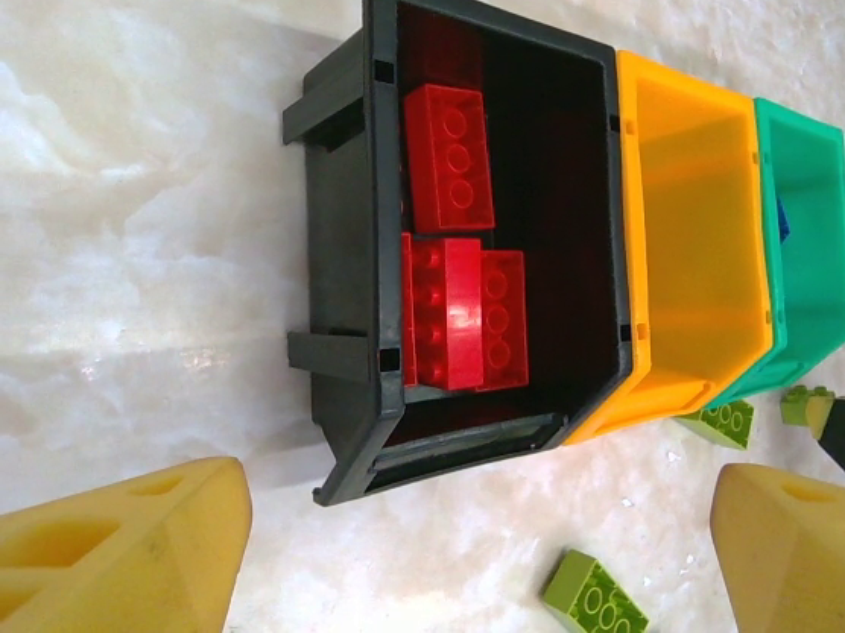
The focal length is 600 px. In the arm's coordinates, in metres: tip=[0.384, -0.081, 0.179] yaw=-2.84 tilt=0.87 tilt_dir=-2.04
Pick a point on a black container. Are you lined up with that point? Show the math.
Black container: at (549, 85)
Where the gripper would land, going straight down: (197, 409)
Error right in the picture ~ 0.120 m
Error up in the picture ~ 0.137 m
Picture right, in the arm's axes = (cos(yaw), sin(yaw)) = (cos(-2.84), sin(-2.84)) = (-0.955, -0.297)
Picture up, in the arm's axes = (-sin(yaw), cos(yaw)) = (0.297, -0.955)
Move = error right * picture right + error up * picture up = 0.120 * (-0.955, -0.297) + 0.137 * (0.297, -0.955) = (-0.074, -0.166) m
New position = tip + move = (0.384, -0.081) + (-0.074, -0.166) = (0.310, -0.247) m
Length of the move = sqrt((-0.074)**2 + (-0.166)**2) = 0.182 m
Lined up (within 0.02 m)? 0.182 >= 0.02, so no
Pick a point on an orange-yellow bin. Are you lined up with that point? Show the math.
Orange-yellow bin: at (690, 154)
Where the gripper would land, going straight down: (197, 409)
Error right in the picture ~ 0.249 m
Error up in the picture ~ 0.136 m
Picture right, in the arm's axes = (cos(yaw), sin(yaw)) = (cos(-2.84), sin(-2.84)) = (-0.955, -0.297)
Picture up, in the arm's axes = (-sin(yaw), cos(yaw)) = (0.297, -0.955)
Move = error right * picture right + error up * picture up = 0.249 * (-0.955, -0.297) + 0.136 * (0.297, -0.955) = (-0.197, -0.204) m
New position = tip + move = (0.384, -0.081) + (-0.197, -0.204) = (0.187, -0.285) m
Length of the move = sqrt((-0.197)**2 + (-0.204)**2) = 0.284 m
Lined up (within 0.02 m)? 0.284 >= 0.02, so no
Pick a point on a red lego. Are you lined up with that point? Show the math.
Red lego: at (447, 299)
Where the gripper would land, going straight down: (197, 409)
Error right in the picture ~ 0.085 m
Error up in the picture ~ 0.043 m
Picture right, in the arm's axes = (cos(yaw), sin(yaw)) = (cos(-2.84), sin(-2.84)) = (-0.955, -0.297)
Picture up, in the arm's axes = (-sin(yaw), cos(yaw)) = (0.297, -0.955)
Move = error right * picture right + error up * picture up = 0.085 * (-0.955, -0.297) + 0.043 * (0.297, -0.955) = (-0.068, -0.066) m
New position = tip + move = (0.384, -0.081) + (-0.068, -0.066) = (0.316, -0.147) m
Length of the move = sqrt((-0.068)**2 + (-0.066)**2) = 0.095 m
Lined up (within 0.02 m)? 0.095 >= 0.02, so no
